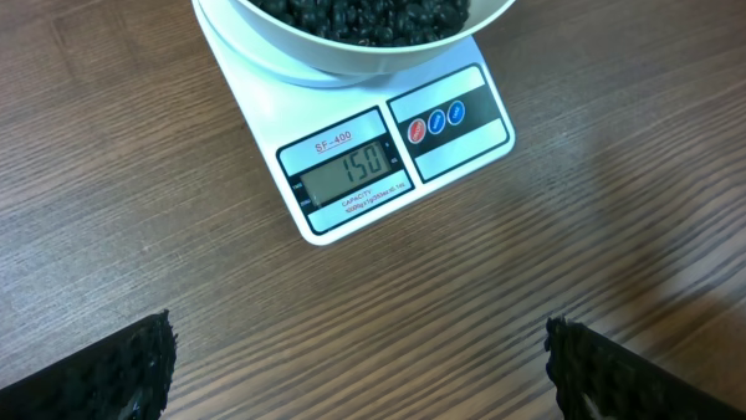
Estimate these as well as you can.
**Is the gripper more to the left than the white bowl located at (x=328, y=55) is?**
No.

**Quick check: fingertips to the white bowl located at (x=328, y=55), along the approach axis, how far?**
11.3 cm along the approach axis.

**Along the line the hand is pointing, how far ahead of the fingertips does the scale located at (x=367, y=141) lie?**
Approx. 16.1 cm.

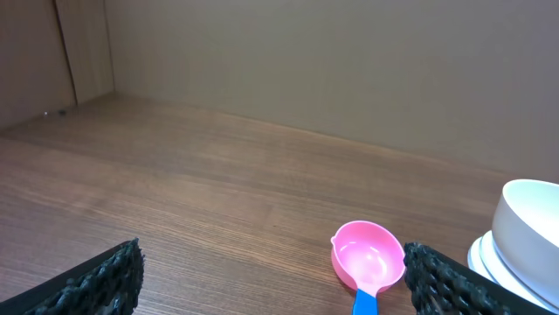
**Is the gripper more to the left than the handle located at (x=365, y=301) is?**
Yes.

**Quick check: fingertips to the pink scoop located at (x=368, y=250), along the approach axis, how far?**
17.1 cm along the approach axis.

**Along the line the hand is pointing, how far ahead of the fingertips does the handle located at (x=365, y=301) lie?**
Approx. 9.7 cm.

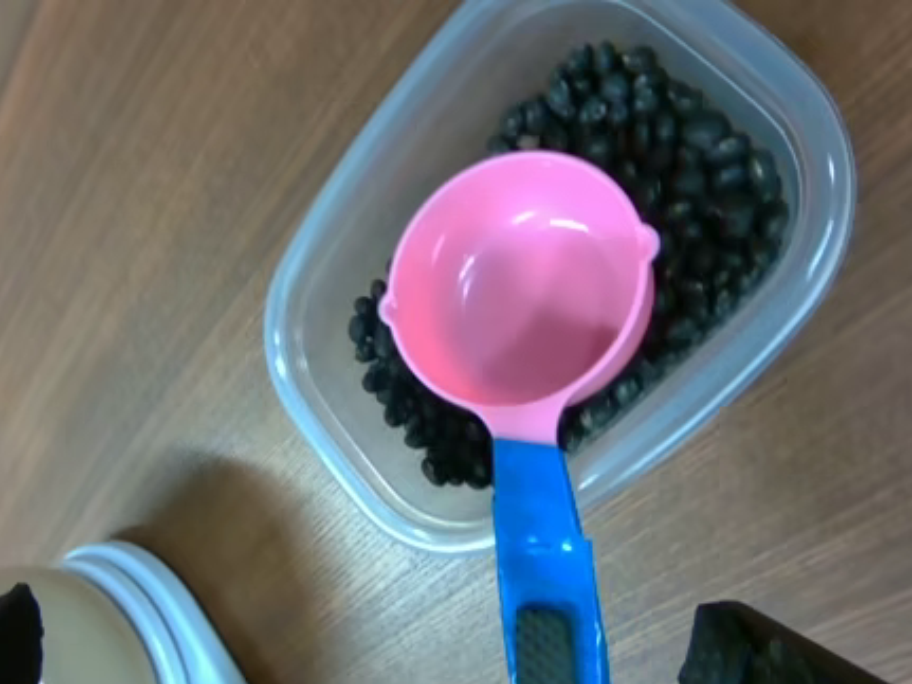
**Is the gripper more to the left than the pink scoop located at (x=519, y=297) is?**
Yes.

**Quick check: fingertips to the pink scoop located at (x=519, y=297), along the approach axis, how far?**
13.6 cm along the approach axis.

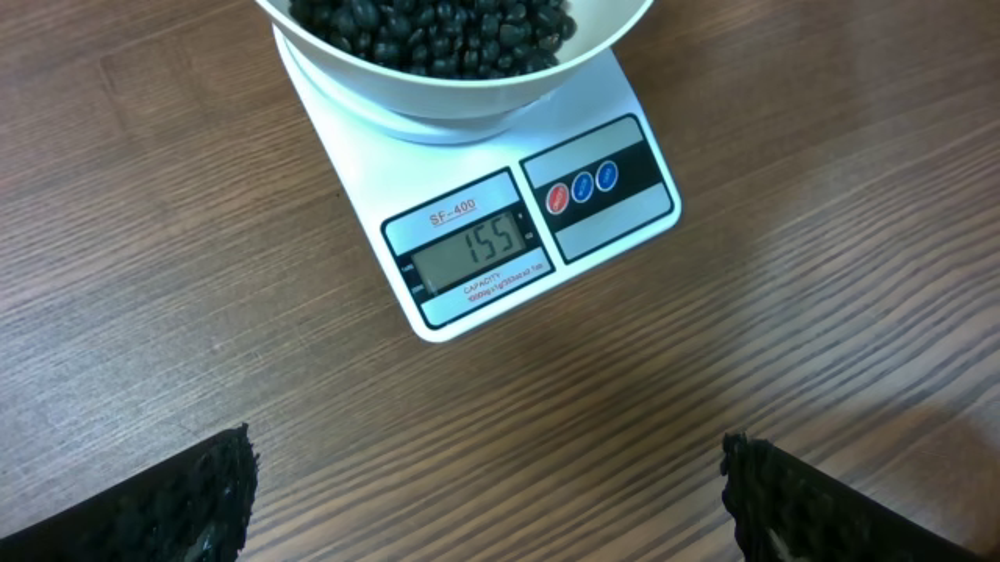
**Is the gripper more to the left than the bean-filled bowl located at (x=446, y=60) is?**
No.

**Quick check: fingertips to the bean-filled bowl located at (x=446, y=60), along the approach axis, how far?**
15.5 cm along the approach axis.

